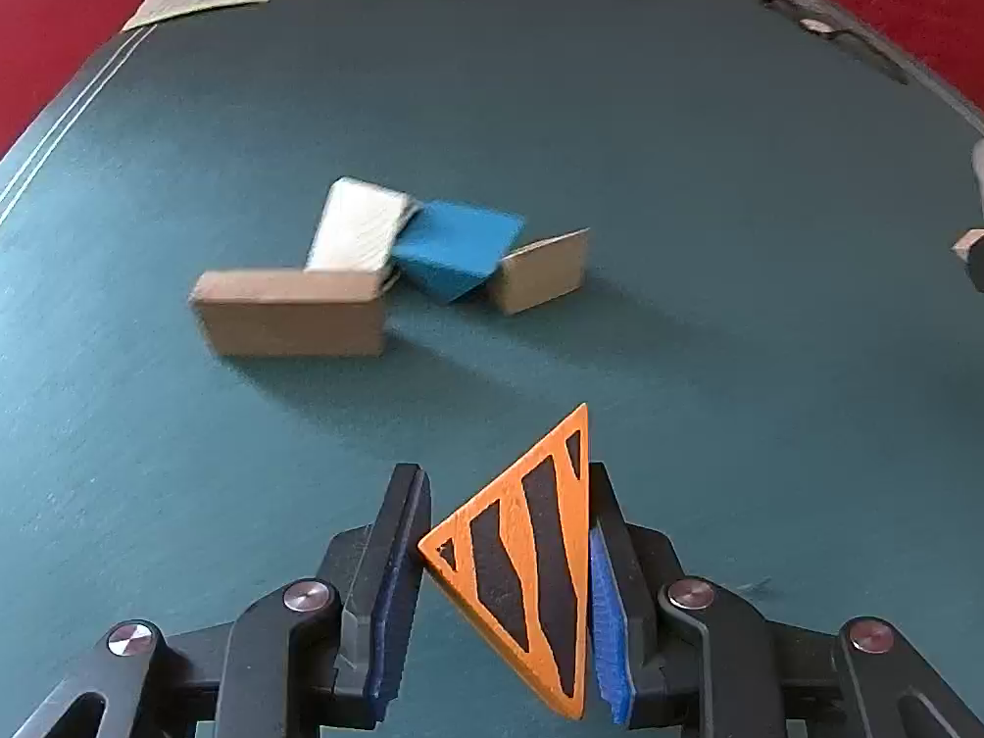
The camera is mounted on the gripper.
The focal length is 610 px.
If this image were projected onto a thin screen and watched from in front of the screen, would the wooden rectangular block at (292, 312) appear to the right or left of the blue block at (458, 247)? Left
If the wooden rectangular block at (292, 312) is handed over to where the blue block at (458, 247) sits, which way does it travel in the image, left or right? Right
